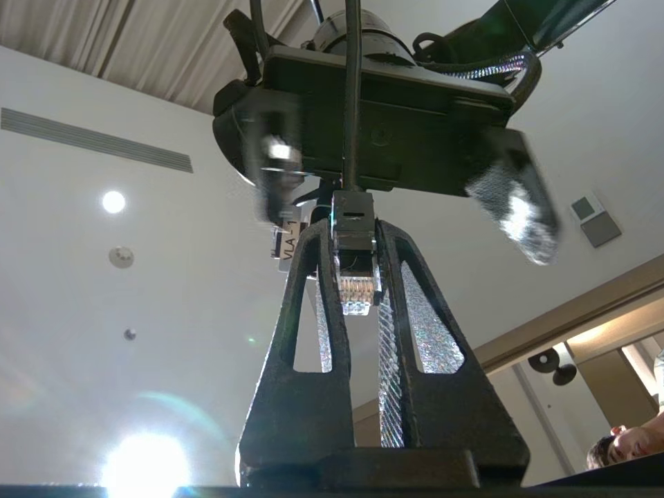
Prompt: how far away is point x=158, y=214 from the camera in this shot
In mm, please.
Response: 2034 mm.

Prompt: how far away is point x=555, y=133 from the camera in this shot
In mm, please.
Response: 1523 mm.

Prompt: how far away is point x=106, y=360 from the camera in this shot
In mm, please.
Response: 1582 mm.

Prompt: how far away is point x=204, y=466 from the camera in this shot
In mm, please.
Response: 1598 mm.

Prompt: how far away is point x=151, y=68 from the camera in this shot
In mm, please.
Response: 2295 mm.

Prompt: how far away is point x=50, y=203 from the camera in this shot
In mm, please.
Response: 1757 mm.

